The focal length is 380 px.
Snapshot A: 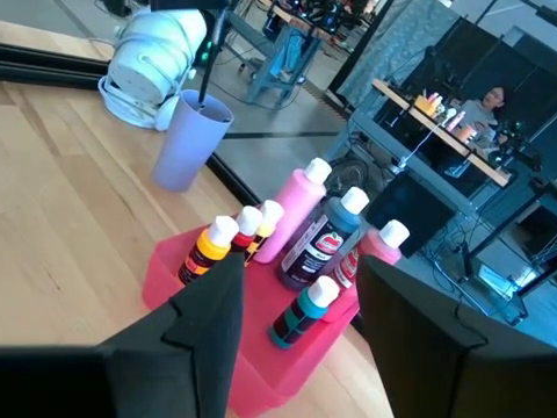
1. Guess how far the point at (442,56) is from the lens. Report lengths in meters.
Roughly 3.82 meters from the viewpoint.
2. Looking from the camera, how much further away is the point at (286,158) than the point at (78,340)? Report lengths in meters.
2.75 meters.
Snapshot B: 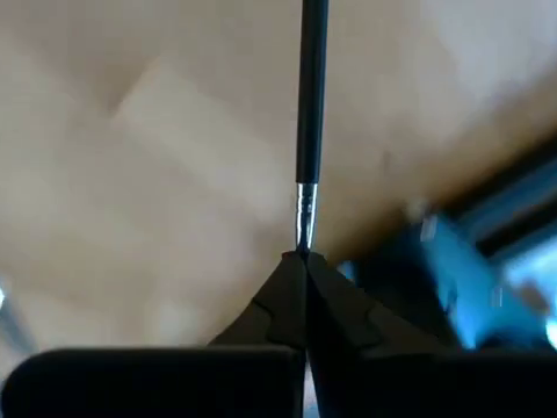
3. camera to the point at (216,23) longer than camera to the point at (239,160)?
No
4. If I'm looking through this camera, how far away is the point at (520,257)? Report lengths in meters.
Its depth is about 0.26 meters.
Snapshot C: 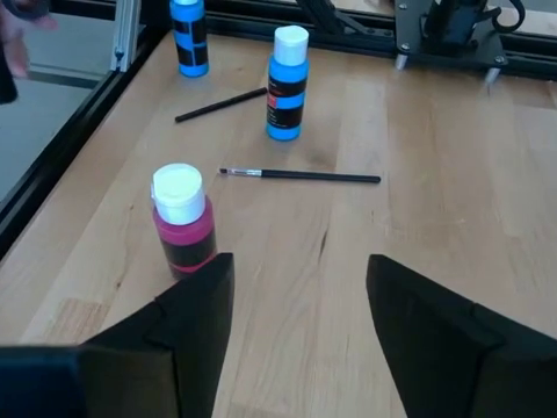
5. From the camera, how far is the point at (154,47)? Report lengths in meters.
I'd estimate 0.46 meters.
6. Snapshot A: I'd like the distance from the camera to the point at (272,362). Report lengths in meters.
It's about 0.41 meters away.
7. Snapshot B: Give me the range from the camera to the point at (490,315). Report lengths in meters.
That's 0.29 meters.
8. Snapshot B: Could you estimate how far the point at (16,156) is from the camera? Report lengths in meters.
Close to 0.20 meters.
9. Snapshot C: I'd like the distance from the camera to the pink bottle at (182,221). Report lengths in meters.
Roughly 0.20 meters from the viewpoint.
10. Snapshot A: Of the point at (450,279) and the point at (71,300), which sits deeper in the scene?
The point at (450,279).
